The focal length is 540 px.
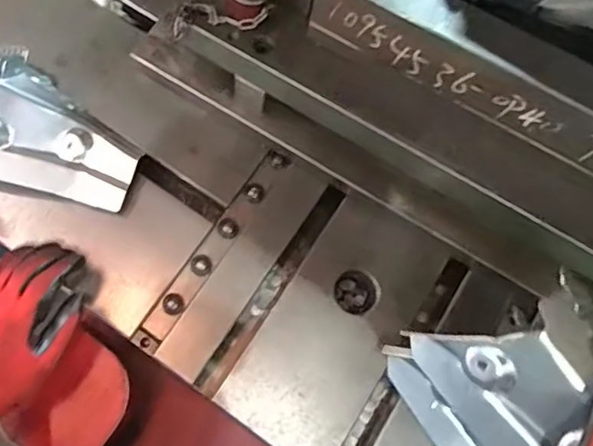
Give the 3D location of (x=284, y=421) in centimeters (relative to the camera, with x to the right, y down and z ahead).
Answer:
(-1.4, 19.0, 54.1)

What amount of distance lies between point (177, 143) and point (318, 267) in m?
0.216

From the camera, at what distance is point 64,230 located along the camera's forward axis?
559 millimetres

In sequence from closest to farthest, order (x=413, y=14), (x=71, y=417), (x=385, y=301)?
(x=413, y=14), (x=71, y=417), (x=385, y=301)

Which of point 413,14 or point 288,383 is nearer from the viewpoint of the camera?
point 413,14

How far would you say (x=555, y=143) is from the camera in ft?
1.577

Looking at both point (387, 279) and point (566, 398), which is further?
point (387, 279)

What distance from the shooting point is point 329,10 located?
47.6 centimetres

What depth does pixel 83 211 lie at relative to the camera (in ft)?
1.846

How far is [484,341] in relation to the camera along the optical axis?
1.469 feet

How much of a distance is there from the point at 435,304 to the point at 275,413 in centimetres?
21.8

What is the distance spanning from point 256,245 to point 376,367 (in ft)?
0.563

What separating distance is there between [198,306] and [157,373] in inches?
3.91

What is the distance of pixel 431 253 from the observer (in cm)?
59.9

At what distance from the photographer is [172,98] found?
0.611 m

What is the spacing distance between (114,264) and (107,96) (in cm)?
19.5

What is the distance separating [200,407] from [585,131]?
45.7 centimetres

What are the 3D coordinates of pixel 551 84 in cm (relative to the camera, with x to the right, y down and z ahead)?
(19.6, -10.9, 44.7)

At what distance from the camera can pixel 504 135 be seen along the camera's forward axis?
52.2 cm

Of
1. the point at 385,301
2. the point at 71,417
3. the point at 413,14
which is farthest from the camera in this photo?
the point at 385,301

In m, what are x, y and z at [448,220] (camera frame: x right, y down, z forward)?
(0.155, -0.004, 0.594)

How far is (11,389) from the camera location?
44.0 centimetres

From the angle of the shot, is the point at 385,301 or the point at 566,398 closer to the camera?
the point at 566,398
